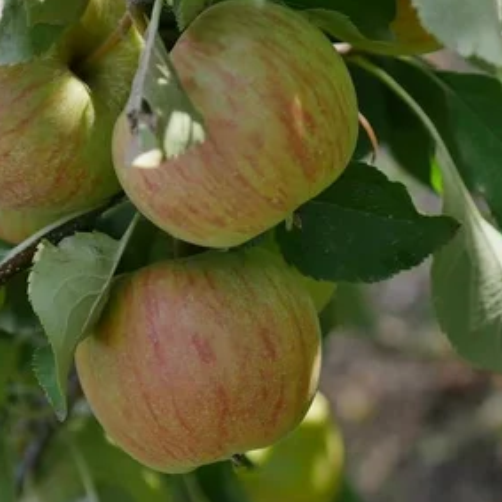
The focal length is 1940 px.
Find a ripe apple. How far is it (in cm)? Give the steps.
Position in the image: (249, 126)
Edges: (185, 240), (307, 22)
Apparent size = sqrt((307 - 185)^2 + (240 - 22)^2) = 250 px
True size: about 6.2 cm
Depth = focal length * true size / apparent size = 1940 * 6.2 / 250 = 48.1 cm
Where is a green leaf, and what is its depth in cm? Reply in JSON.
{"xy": [490, 284], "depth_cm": 57.7}
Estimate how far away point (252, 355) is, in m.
0.52
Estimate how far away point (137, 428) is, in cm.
51.8
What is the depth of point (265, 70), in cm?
48.0
